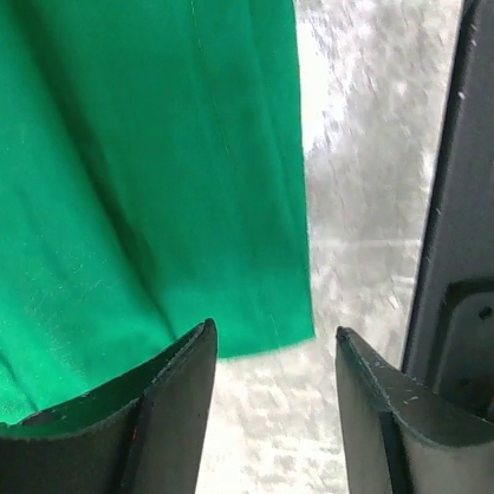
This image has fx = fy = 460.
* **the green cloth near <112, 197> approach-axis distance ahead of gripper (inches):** 1.2
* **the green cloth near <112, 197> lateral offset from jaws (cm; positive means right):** -5.2
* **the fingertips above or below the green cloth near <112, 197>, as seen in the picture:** below
